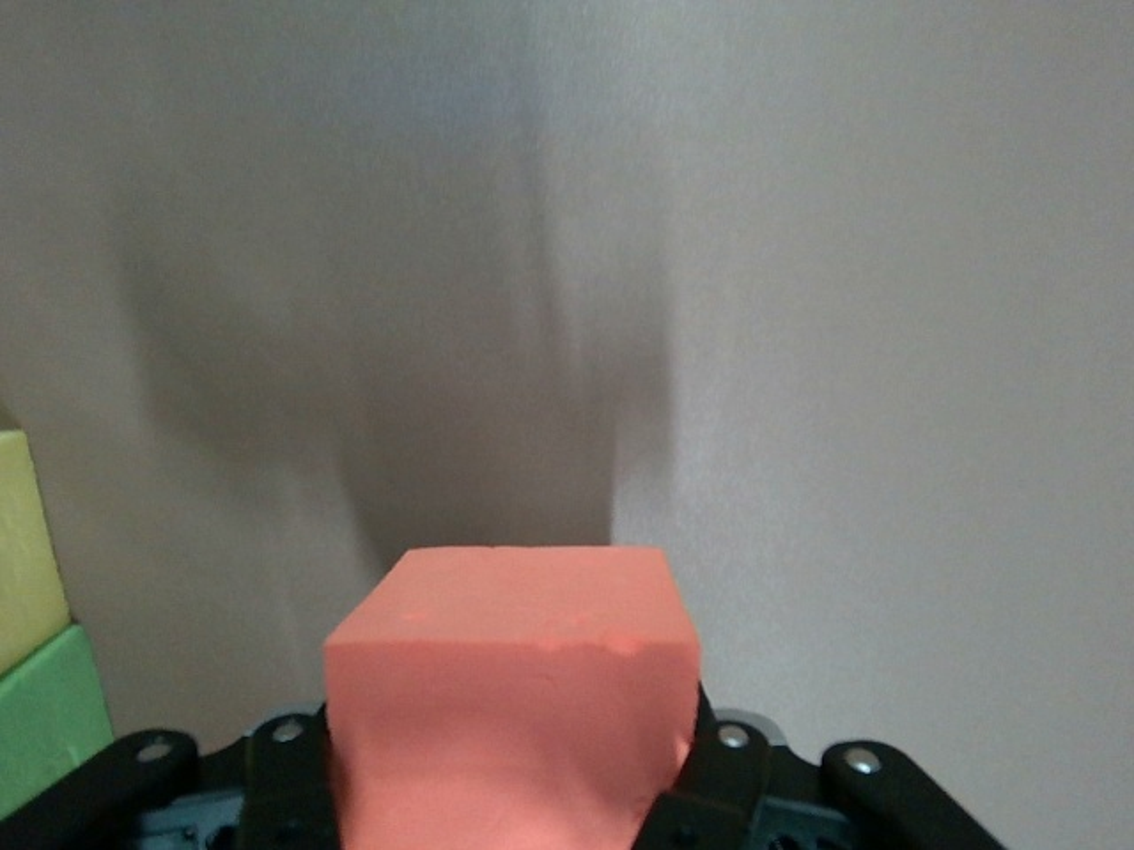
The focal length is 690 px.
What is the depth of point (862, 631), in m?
0.22
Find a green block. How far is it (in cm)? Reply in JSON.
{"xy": [54, 707], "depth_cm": 18.9}
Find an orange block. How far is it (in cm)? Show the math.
Location: (514, 686)
Edges: (328, 698), (695, 698)
Span in the image = 695 - 328 = 367 px
Actual span ~ 6.0 cm
Depth = focal length * actual span / span in the image = 690 * 6.0 / 367 = 11.3 cm
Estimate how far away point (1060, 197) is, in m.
0.19
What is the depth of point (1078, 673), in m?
0.22
